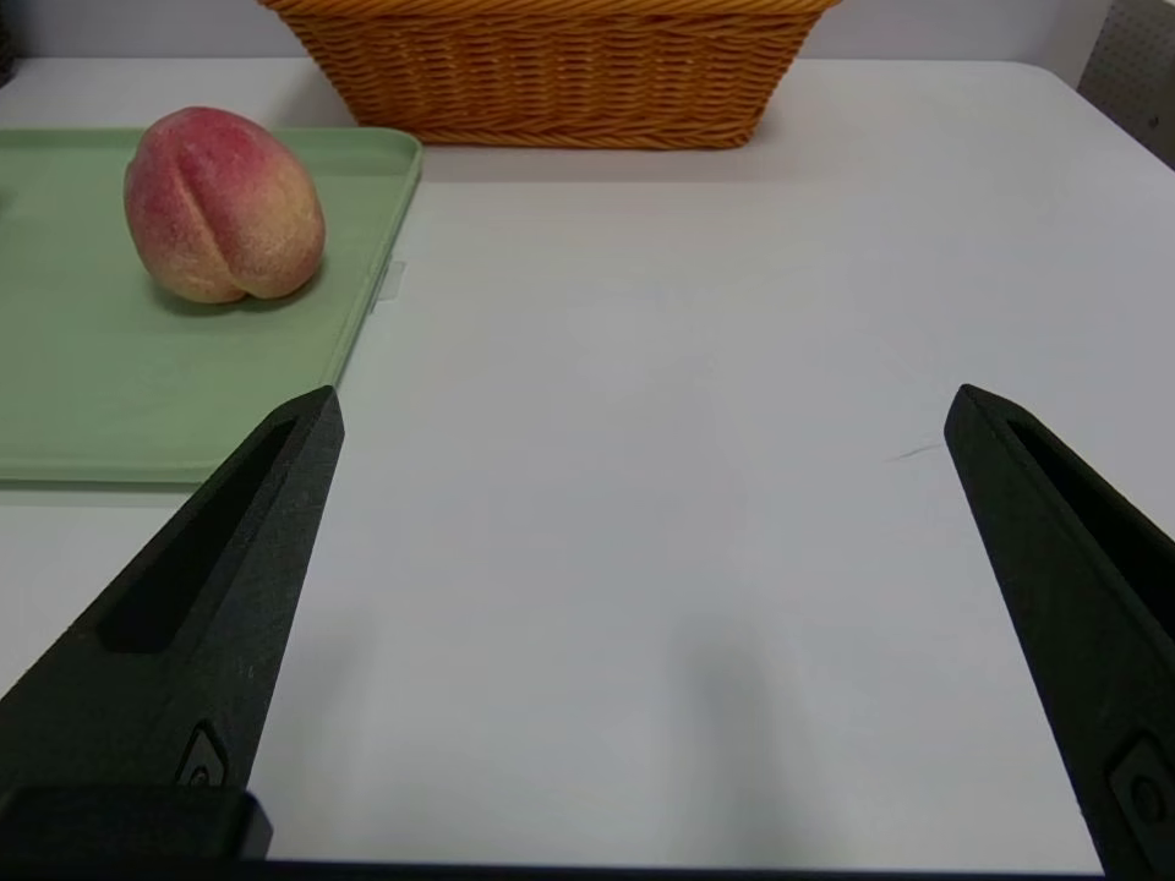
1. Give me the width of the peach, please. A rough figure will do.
7 cm
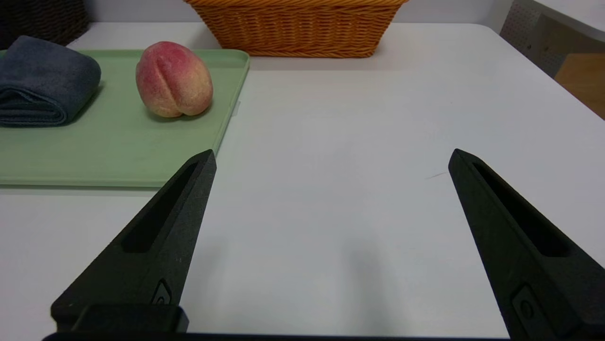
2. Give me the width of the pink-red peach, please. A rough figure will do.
7 cm
